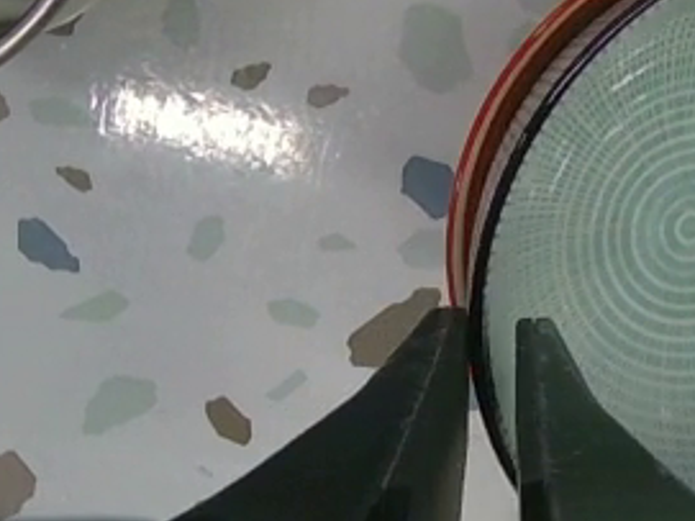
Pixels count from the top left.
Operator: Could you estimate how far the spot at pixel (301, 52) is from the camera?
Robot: 21.8 centimeters
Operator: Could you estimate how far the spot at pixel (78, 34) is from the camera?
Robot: 22.1 centimeters
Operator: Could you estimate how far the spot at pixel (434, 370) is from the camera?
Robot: 11.9 centimeters
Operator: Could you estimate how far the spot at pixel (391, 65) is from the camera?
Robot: 21.7 centimeters
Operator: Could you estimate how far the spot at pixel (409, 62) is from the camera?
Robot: 21.6 centimeters
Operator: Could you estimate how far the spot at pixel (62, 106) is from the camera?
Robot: 22.7 centimeters
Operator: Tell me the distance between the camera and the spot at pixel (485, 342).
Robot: 15.2 centimeters
